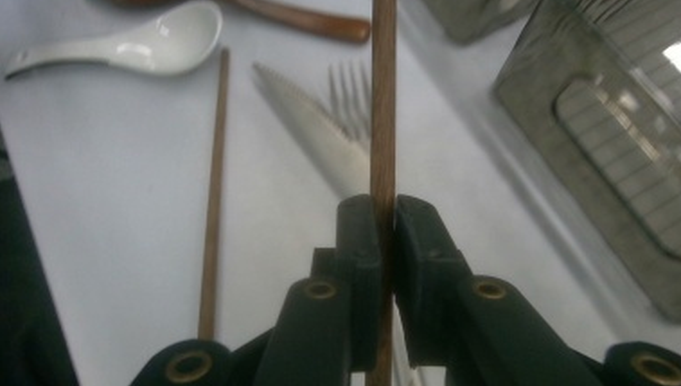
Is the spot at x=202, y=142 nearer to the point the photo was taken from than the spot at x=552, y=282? no
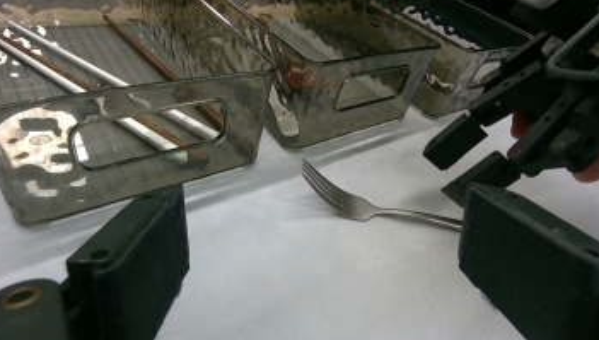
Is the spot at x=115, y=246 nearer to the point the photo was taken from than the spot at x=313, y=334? yes
